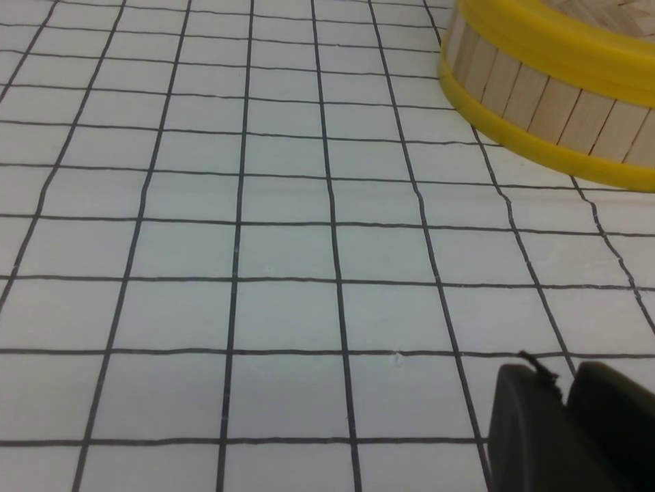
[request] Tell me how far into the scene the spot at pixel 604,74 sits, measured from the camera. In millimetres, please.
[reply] 319 millimetres
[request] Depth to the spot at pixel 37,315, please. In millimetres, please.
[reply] 252 millimetres
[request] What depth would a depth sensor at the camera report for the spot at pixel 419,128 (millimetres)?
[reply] 382 millimetres
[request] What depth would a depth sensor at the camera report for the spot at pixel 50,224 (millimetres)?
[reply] 290 millimetres
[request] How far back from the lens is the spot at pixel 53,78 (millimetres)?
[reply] 382 millimetres
